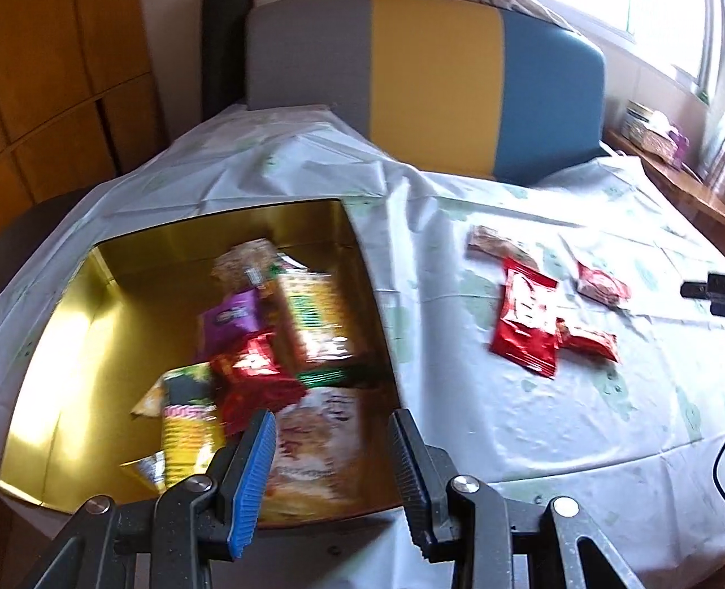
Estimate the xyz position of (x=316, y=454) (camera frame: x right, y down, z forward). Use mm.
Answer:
(-24, 87, 175)

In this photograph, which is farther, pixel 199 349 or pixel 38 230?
pixel 38 230

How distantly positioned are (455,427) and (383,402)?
5.7 centimetres

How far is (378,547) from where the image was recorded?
0.523 ft

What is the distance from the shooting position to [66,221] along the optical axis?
43.3cm

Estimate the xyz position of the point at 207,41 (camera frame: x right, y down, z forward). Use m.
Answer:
(-0.478, -0.856, 0.843)

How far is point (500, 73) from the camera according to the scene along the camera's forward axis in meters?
0.796

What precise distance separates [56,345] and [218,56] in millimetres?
1063

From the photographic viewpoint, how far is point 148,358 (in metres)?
0.248

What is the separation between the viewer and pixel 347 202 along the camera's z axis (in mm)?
418

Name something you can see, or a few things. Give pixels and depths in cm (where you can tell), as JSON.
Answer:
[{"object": "open gold-lined box", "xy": [57, 360], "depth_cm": 21.1}, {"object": "chair", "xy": [430, 83], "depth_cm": 84.3}, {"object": "red packet", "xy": [529, 326], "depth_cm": 26.8}, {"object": "black cable", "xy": [717, 461]}]

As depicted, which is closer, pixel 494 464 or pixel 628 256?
pixel 494 464

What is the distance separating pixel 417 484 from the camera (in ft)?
0.252

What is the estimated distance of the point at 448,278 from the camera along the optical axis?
324 millimetres

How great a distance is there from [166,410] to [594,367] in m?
0.337

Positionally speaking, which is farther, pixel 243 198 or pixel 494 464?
pixel 243 198

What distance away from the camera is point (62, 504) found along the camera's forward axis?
14.6cm

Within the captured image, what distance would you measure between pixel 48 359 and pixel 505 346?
0.382 metres
